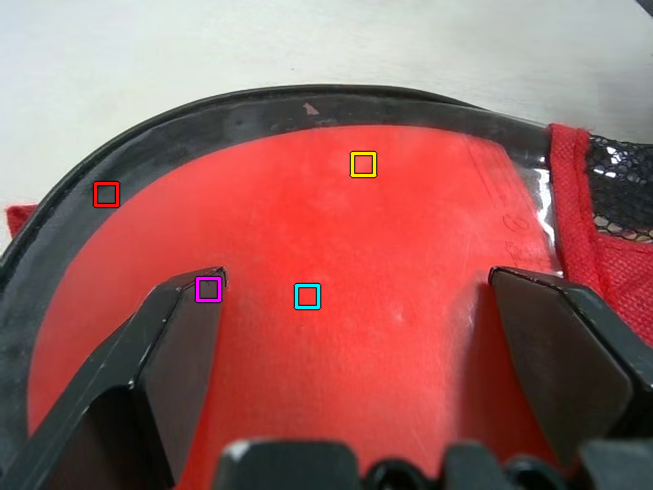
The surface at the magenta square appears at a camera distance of 3.6 in.
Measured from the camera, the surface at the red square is 4.9 in away.
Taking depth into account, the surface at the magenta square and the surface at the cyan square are 1.1 in apart.
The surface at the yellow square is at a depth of 5.3 in.
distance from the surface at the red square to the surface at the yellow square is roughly 3.2 in
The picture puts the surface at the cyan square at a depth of 4.2 in.
